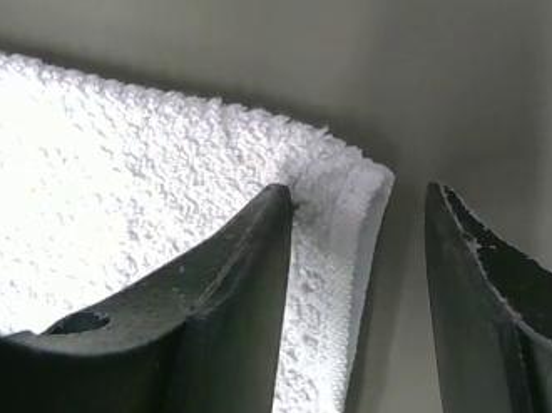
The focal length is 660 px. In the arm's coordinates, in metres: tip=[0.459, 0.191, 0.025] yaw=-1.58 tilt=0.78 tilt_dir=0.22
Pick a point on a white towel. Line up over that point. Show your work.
White towel: at (14, 188)
Going straight down, the gripper lands at: (358, 197)
Offset right in the picture: about -0.095 m
Offset up in the picture: about -0.005 m
Picture right, in the arm's axes = (cos(yaw), sin(yaw)) = (cos(-1.58), sin(-1.58)) = (-0.009, -1.000)
Picture up, in the arm's axes = (-sin(yaw), cos(yaw)) = (1.000, -0.009)
Move = offset right * picture right + offset up * picture up = -0.095 * (-0.009, -1.000) + (-0.005) * (1.000, -0.009) = (-0.004, 0.095) m
Target = tip + move = (0.459, 0.191) + (-0.004, 0.095) = (0.455, 0.286) m
Distance to move = sqrt((-0.004)^2 + 0.095^2) = 0.095 m
Lined up already (within 0.02 m)? 0.095 >= 0.02, so no
